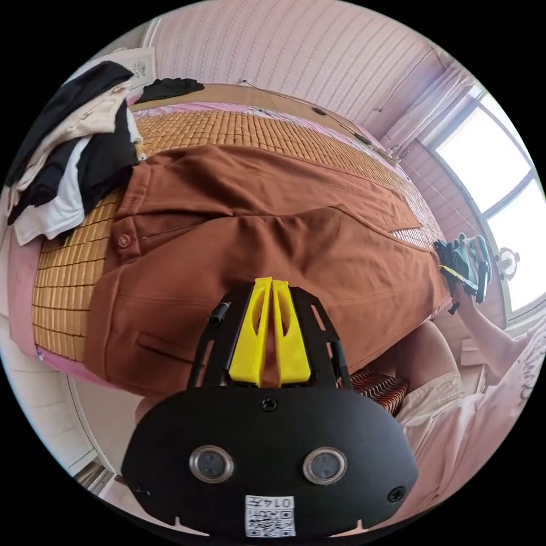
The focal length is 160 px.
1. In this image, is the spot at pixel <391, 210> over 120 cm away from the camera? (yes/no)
No
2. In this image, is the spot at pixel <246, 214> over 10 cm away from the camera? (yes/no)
Yes
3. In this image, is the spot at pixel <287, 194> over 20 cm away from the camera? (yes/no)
Yes
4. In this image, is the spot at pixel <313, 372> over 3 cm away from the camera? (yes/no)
Yes
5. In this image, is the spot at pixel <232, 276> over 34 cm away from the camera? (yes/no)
No
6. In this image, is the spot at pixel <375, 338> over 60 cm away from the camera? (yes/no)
No
